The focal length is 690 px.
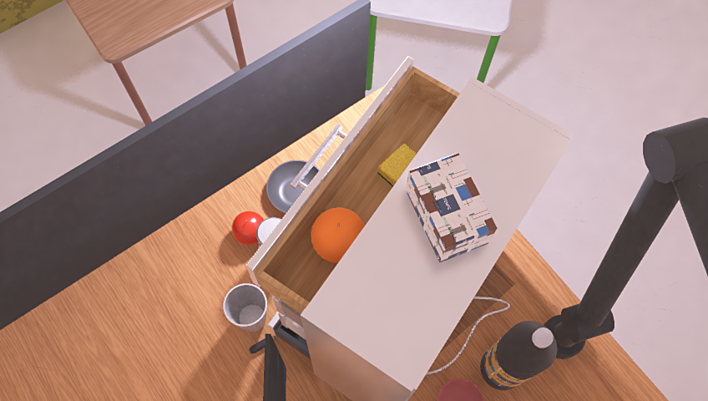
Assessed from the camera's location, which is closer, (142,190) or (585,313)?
(585,313)

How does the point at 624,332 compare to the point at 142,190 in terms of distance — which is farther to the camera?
the point at 624,332

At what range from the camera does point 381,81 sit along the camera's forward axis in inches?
98.49

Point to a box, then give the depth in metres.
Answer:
(449, 207), 0.897 metres

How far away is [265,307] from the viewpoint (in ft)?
4.306

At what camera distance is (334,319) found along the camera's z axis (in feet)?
2.960

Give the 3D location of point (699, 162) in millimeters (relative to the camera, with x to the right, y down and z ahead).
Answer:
(409, -45, 813)

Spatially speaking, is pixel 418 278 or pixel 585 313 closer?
pixel 418 278

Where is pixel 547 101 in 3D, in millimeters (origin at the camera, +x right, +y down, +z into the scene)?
(698, -357, 2481)

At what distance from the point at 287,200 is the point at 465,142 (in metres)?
0.600

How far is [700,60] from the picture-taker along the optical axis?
256.0 centimetres

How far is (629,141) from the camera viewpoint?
95.41 inches

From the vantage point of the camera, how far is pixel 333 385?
1.336 m

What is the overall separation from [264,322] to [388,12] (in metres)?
1.091

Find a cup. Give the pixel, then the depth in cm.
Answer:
(246, 307), 142.0 cm

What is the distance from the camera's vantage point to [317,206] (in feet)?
3.355

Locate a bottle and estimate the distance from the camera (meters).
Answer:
(518, 355), 1.145 meters

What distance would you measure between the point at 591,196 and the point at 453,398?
122.6 centimetres

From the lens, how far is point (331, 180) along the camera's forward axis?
1012mm

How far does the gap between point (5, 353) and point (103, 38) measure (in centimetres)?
99.9
